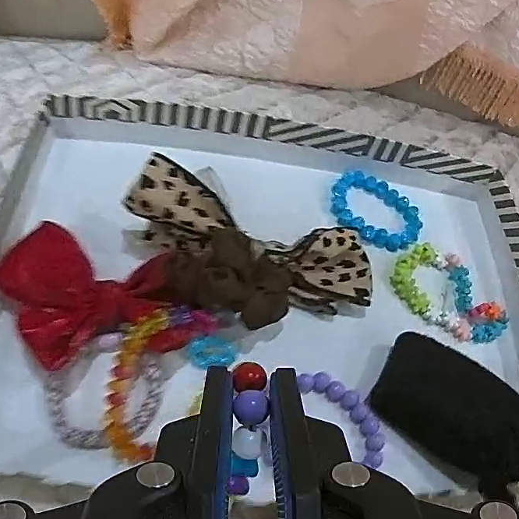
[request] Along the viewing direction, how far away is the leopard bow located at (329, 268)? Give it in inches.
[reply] 10.6 in
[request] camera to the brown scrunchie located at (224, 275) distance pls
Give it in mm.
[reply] 224 mm
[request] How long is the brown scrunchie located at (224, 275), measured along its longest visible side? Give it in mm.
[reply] 61 mm
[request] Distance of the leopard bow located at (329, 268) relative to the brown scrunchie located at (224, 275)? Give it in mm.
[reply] 72 mm
